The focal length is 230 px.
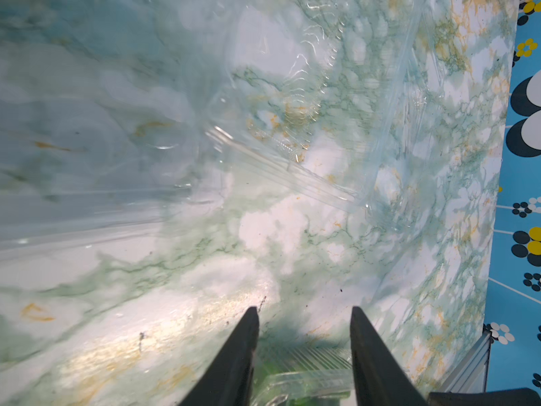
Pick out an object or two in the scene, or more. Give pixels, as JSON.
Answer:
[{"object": "empty clear container", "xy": [280, 140]}]

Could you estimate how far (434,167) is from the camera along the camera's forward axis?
0.28 metres

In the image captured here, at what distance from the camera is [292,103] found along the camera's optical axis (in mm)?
165

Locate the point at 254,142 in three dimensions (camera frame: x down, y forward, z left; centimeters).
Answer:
(-3.9, 15.6, 1.0)

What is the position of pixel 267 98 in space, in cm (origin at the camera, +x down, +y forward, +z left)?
(-6.8, 15.6, 0.1)

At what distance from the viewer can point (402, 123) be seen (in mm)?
235

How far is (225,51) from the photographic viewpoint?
0.14 metres

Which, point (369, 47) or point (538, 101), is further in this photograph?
point (538, 101)

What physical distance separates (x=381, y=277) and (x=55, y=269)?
0.888 feet

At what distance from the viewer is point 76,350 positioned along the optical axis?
0.423ft

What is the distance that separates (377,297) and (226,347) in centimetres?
23.4

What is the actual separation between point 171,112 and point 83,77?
1.45 inches

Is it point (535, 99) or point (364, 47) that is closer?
point (364, 47)

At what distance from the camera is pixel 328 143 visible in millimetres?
187

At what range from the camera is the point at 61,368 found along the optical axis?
127 millimetres

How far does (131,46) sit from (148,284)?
0.384ft

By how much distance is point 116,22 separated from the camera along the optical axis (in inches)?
4.51
